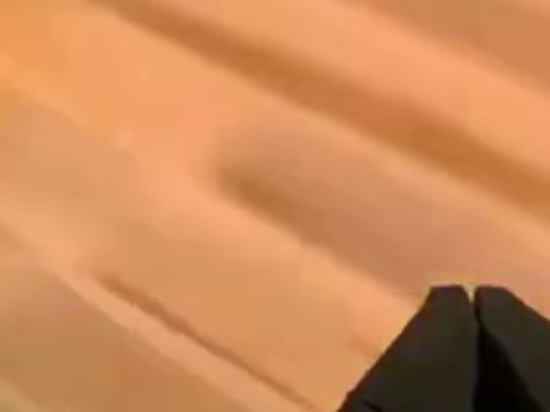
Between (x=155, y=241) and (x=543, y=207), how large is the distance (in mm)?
136

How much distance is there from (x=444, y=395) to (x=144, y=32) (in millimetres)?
284

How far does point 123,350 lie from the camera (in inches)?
11.74

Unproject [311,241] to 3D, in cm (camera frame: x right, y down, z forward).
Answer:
(1.4, 1.2, 29.2)

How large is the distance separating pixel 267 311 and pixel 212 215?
0.041m

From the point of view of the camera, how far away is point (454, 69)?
29.7cm

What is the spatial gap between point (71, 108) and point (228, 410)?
13.2 cm

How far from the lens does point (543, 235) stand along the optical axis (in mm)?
270

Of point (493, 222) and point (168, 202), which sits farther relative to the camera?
point (168, 202)

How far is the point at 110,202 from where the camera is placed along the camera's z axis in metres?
0.317

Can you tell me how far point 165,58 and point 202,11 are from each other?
23mm

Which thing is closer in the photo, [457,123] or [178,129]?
[457,123]

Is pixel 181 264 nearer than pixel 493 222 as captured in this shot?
No

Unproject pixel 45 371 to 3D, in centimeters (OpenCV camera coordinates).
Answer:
(-7.7, 5.6, 30.3)

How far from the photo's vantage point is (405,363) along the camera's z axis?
0.079 m

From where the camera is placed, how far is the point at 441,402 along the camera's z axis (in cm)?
7.1

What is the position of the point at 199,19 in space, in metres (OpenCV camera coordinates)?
(-0.028, -0.073, 0.331)

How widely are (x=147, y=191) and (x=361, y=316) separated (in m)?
0.092

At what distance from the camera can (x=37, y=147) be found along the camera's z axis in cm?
33.2

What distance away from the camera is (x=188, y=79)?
324mm

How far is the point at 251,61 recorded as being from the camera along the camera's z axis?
320mm
